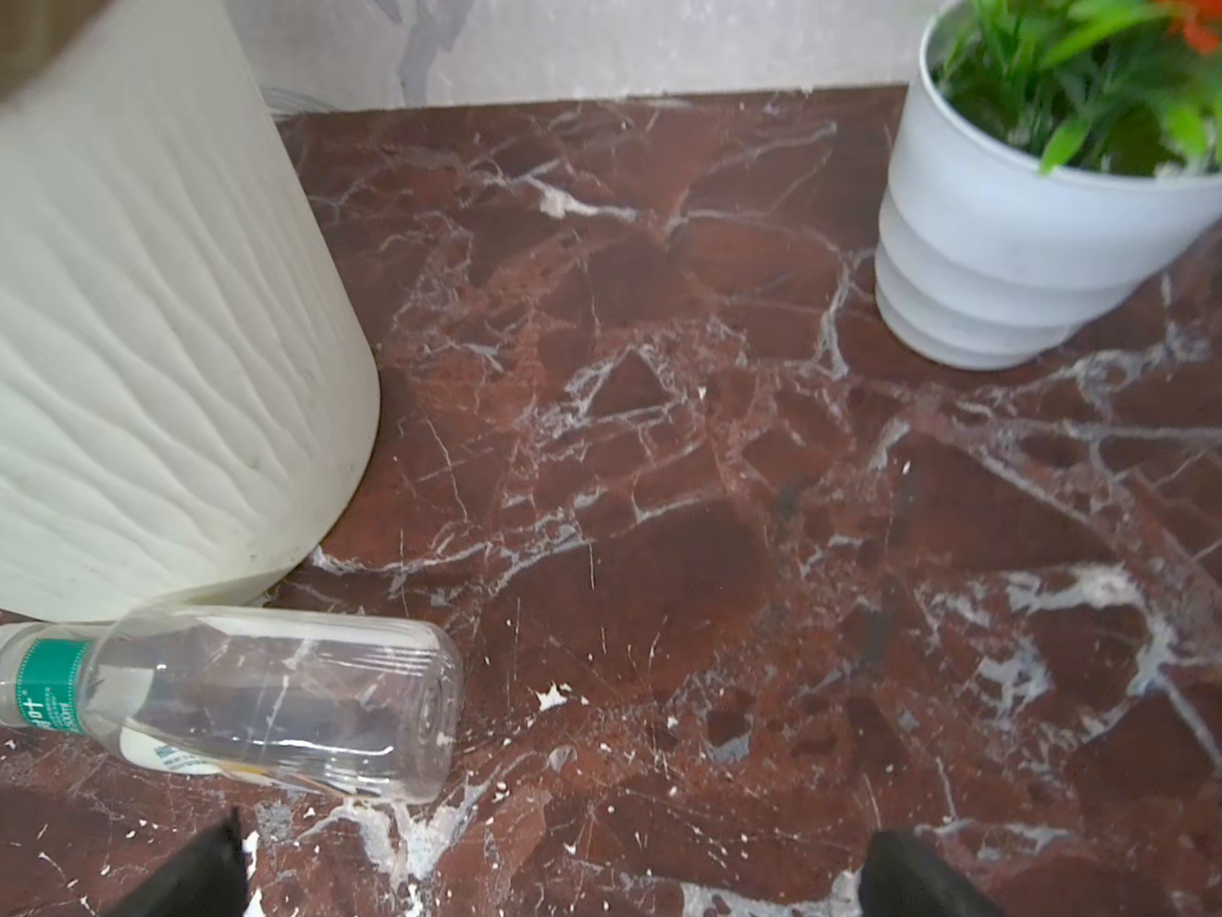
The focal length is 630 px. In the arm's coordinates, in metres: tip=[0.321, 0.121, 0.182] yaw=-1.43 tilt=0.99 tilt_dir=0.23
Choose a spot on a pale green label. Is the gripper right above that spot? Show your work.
Pale green label: at (52, 662)
Where the gripper would land: (599, 869)
Offset right in the picture ≈ -0.214 m
Offset up in the picture ≈ 0.070 m
Picture right, in the arm's axes = (cos(yaw), sin(yaw)) = (cos(-1.43), sin(-1.43)) = (0.140, -0.990)
Picture up, in the arm's axes = (-sin(yaw), cos(yaw)) = (0.990, 0.140)
Move = offset right × picture right + offset up × picture up = -0.214 × (0.140, -0.990) + 0.070 × (0.990, 0.140) = (0.039, 0.222) m
Target = tip + move = (0.321, 0.121) + (0.039, 0.222) = (0.360, 0.343) m
Distance to move = √(0.039² + 0.222²) = 0.225 m
Lined up (within 0.02 m)? 0.225 ≥ 0.02, so no
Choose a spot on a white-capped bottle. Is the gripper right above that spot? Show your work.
White-capped bottle: at (262, 697)
Where the gripper would land: (599, 869)
Offset right in the picture ≈ -0.115 m
Offset up in the picture ≈ 0.051 m
Picture right, in the arm's axes = (cos(yaw), sin(yaw)) = (cos(-1.43), sin(-1.43)) = (0.140, -0.990)
Picture up, in the arm's axes = (-sin(yaw), cos(yaw)) = (0.990, 0.140)
Move = offset right × picture right + offset up × picture up = -0.115 × (0.140, -0.990) + 0.051 × (0.990, 0.140) = (0.034, 0.121) m
Target = tip + move = (0.321, 0.121) + (0.034, 0.121) = (0.355, 0.242) m
Distance to move = √(0.034² + 0.121²) = 0.126 m
Lined up (within 0.02 m)? 0.126 ≥ 0.02, so no
